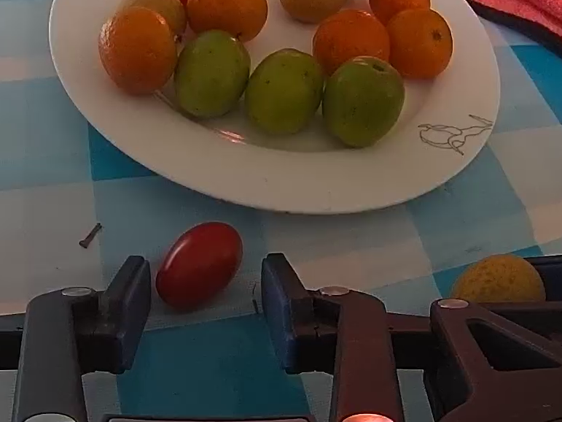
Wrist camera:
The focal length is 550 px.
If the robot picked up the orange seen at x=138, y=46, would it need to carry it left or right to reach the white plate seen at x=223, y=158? right
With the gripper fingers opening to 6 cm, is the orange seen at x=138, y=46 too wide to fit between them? no
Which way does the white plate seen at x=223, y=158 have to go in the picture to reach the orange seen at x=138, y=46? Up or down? up
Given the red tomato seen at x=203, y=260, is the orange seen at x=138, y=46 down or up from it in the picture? up
